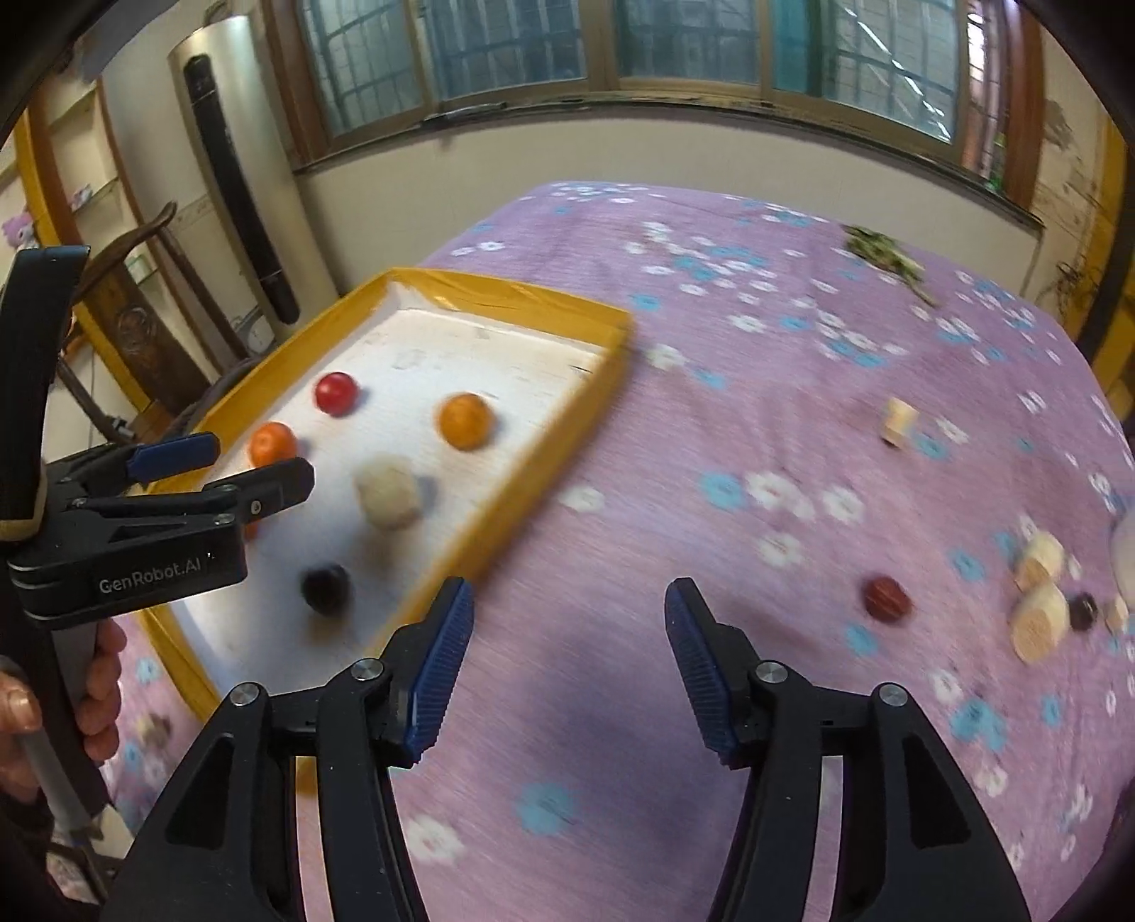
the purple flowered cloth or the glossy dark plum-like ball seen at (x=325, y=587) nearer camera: purple flowered cloth
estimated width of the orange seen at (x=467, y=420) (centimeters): 3.3
